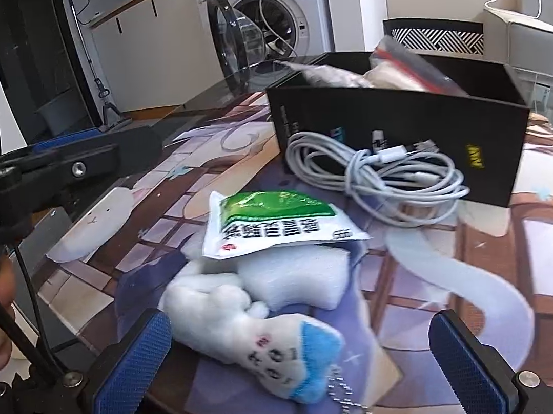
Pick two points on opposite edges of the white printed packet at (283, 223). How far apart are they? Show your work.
Actual size ≈ 7.9 cm
Edges: (206, 225), (353, 223)
Size in pixels = sqrt((353 - 206)^2 + (225 - 223)^2) = 147 px
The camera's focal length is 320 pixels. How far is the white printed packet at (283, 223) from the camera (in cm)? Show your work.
Depth = focal length * actual size / size in pixels = 320 * 7.9 / 147 = 17.2 cm
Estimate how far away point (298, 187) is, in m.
0.238
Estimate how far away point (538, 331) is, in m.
0.116
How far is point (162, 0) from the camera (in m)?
1.269
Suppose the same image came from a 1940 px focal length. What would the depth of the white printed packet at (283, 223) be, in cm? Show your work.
Depth = focal length * actual size / size in pixels = 1940 * 7.9 / 147 = 104.3 cm
